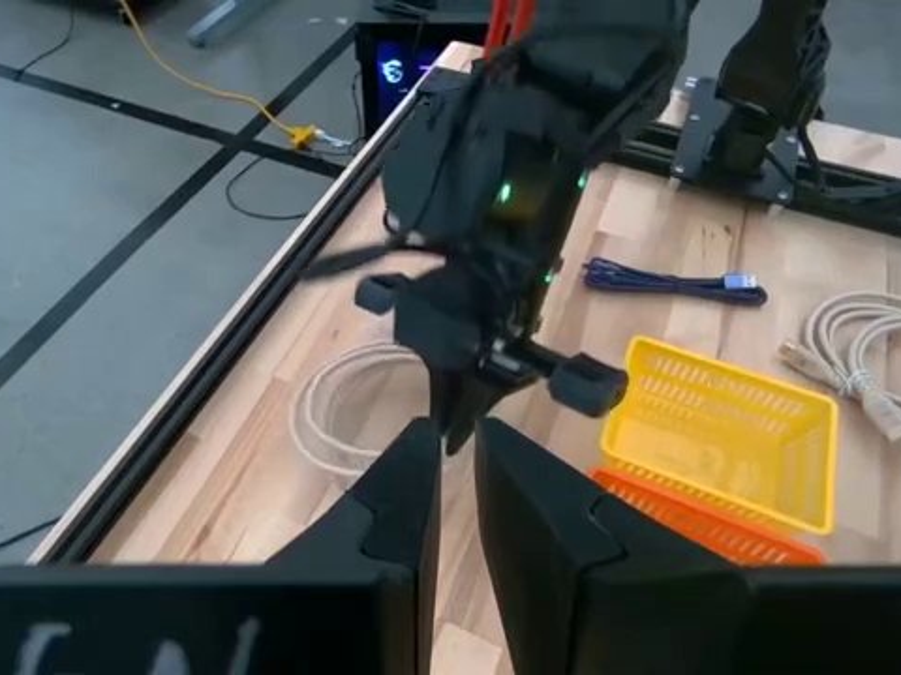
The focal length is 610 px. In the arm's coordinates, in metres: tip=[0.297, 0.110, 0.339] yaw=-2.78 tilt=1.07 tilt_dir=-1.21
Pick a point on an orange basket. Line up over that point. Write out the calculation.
Orange basket: at (744, 542)
Going straight down, the gripper lands: below the image
Error right in the image ≈ 0.208 m
Error up in the image ≈ 0.104 m
Image right, in the arm's axes = (cos(yaw), sin(yaw)) = (cos(-2.78), sin(-2.78)) = (-0.935, -0.354)
Image up, in the arm's axes = (-sin(yaw), cos(yaw)) = (0.354, -0.935)
Move = error right × image right + error up × image up = 0.208 × (-0.935, -0.354) + 0.104 × (0.354, -0.935) = (-0.158, -0.171) m
Target = tip + move = (0.297, 0.110) + (-0.158, -0.171) = (0.139, -0.061) m
Length of the move = √((-0.158)² + (-0.171)²) = 0.233 m
Lined up before moving (within 0.02 m)? 0.233 ≥ 0.02, so no
